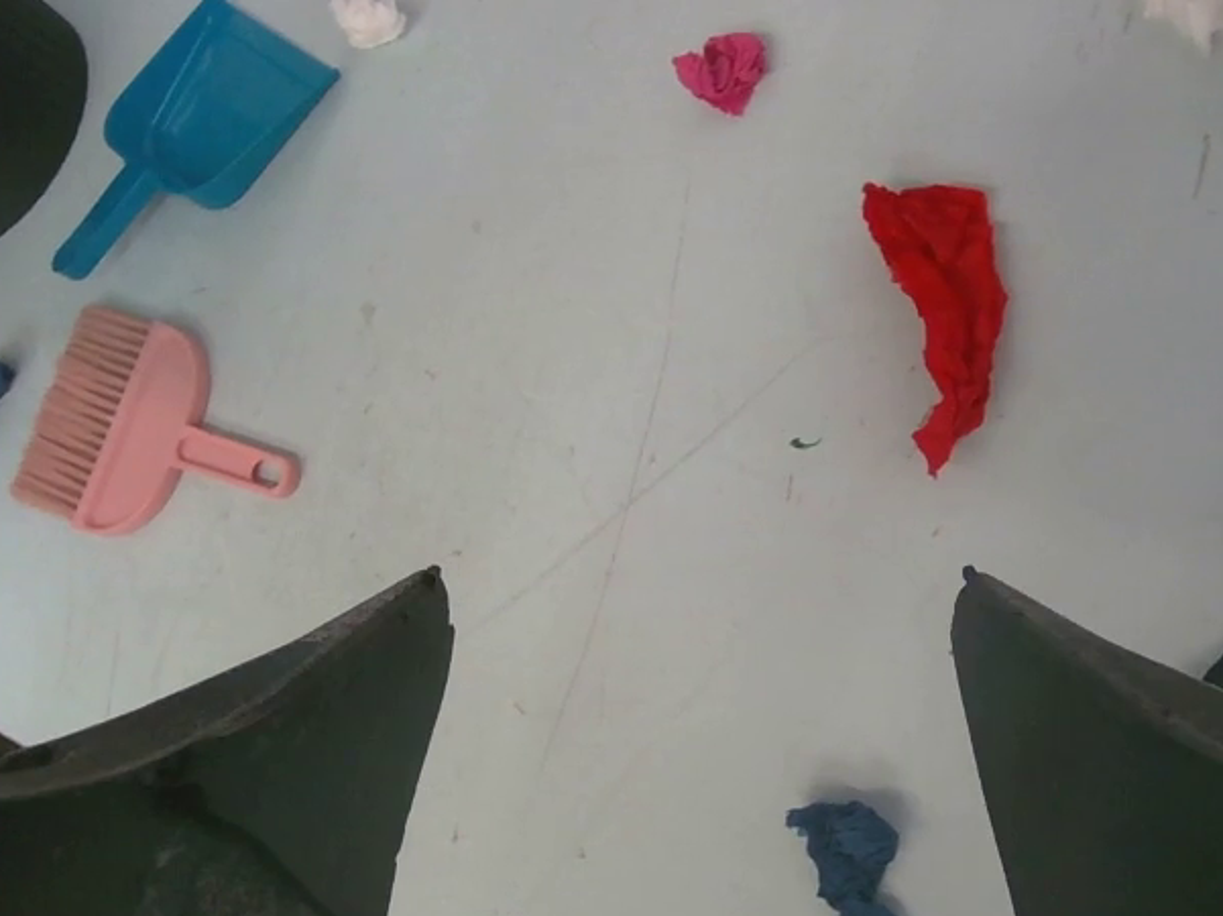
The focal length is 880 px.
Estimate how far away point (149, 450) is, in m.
0.467
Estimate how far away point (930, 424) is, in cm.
32.4
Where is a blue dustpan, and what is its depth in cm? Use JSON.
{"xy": [208, 112], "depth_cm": 50.7}
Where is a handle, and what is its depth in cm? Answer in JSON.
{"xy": [129, 192], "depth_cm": 48.9}
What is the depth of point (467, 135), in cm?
44.7
